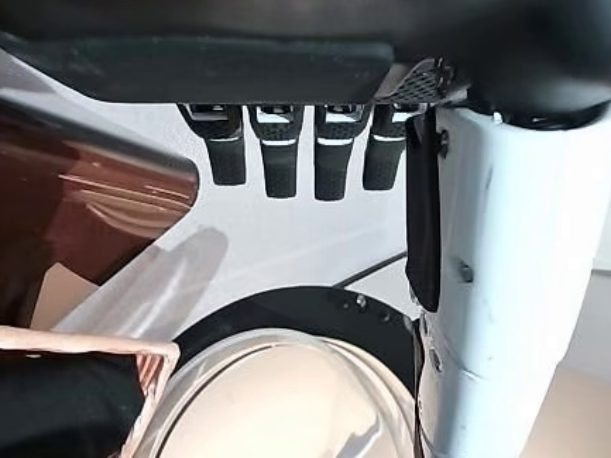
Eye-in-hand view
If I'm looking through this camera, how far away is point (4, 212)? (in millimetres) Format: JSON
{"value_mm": 330}
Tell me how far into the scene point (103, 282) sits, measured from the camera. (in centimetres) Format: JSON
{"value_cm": 45.4}
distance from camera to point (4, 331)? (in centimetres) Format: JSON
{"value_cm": 24.6}
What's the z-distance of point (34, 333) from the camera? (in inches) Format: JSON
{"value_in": 10.2}
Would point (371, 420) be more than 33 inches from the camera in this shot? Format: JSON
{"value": false}
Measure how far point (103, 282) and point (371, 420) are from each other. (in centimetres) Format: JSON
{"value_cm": 28.6}
